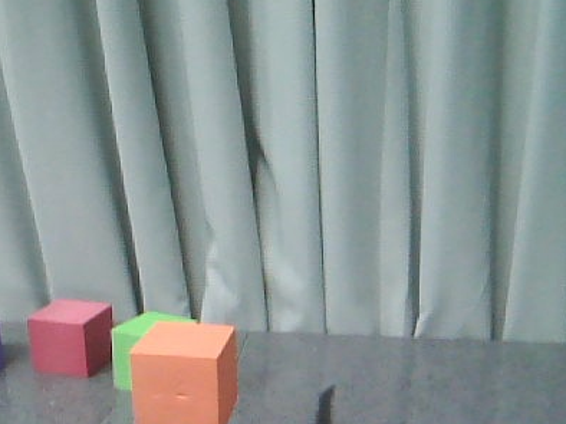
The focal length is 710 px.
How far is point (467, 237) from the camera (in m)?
0.770
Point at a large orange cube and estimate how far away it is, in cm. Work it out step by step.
Position in the image: (183, 364)
Endpoints: (132, 380), (236, 380)
Size in pixels = 236 − 132 = 104 px
Real size ≈ 7.4 cm
Depth = focal length × real size ÷ size in pixels = 710 × 7.4 ÷ 104 = 50.5 cm
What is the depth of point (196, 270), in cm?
83.7
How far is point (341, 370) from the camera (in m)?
0.738
